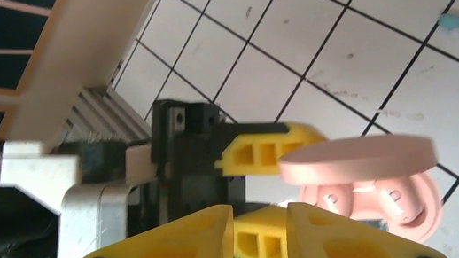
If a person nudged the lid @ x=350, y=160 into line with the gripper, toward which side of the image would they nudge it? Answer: left
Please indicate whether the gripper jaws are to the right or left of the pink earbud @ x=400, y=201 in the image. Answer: left
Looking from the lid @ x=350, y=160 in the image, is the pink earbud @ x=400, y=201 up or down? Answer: down
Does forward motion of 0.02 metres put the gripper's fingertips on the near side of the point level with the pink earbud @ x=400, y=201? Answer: yes
